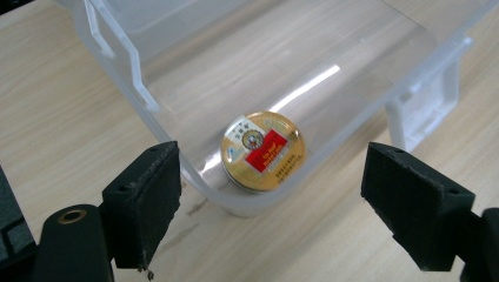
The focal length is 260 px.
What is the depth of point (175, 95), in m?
0.263
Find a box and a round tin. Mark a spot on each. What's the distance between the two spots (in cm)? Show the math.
Box: at (377, 59), depth ≈ 28.1 cm
Round tin: at (263, 150), depth ≈ 21.5 cm
Difference across the image ≈ 16.3 cm
Depth difference = 28.1 - 21.5 = 6.6 cm
Straight-line distance = √(difference across the image² + depth difference²) = √(16.3² + 6.6²) = 17.6 cm
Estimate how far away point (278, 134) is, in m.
0.220
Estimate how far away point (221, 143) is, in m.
0.218
